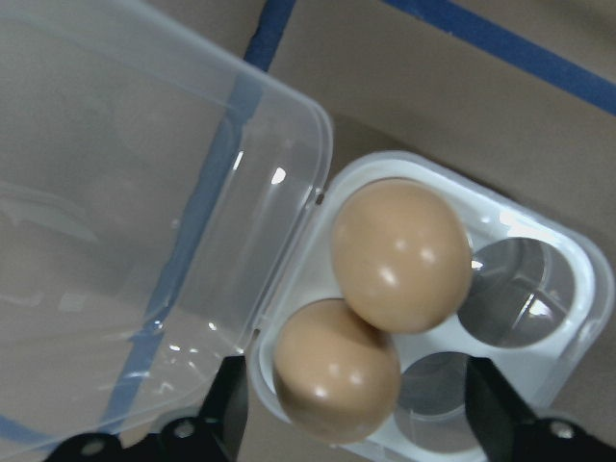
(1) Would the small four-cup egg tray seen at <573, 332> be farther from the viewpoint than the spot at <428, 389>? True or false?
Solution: false
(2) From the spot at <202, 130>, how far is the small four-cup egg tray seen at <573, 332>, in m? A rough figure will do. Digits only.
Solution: 0.15
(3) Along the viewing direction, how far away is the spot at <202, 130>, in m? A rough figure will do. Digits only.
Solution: 0.17
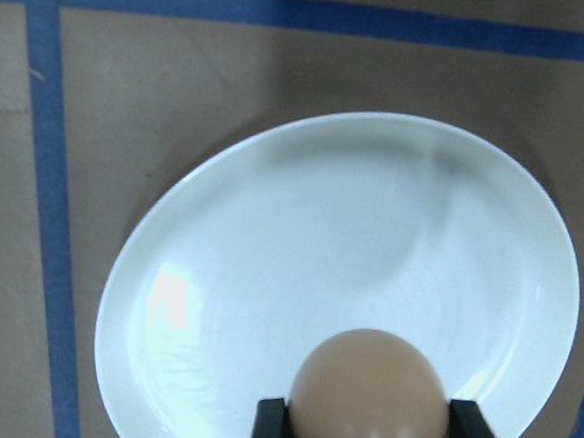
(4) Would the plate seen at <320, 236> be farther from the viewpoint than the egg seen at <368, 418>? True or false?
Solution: true
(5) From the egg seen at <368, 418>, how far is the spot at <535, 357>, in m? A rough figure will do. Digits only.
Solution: 0.14
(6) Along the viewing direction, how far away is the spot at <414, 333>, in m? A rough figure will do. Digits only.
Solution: 0.23
